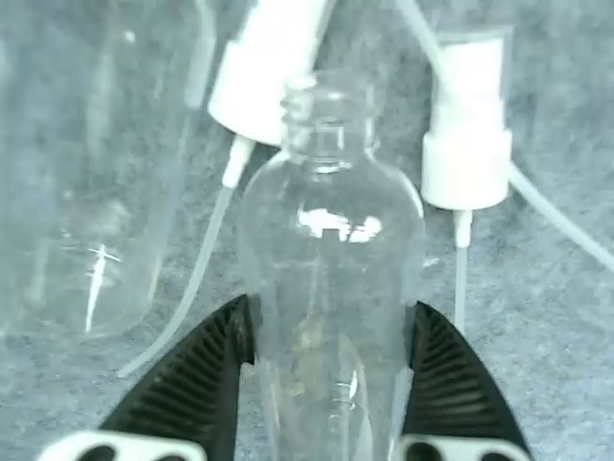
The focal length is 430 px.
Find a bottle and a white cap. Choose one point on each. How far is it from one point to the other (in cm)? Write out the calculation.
Bottle: at (103, 79), depth ≈ 11.6 cm
White cap: at (278, 43), depth ≈ 9.9 cm
Difference across the image ≈ 4.9 cm
Depth difference = 11.6 - 9.9 = 1.7 cm
Straight-line distance = sqrt(difference across the image^2 + depth difference^2) = sqrt(4.9^2 + 1.7^2) = 5.2 cm
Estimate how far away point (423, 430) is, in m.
0.08
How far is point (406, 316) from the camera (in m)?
0.12
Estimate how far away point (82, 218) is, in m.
0.14
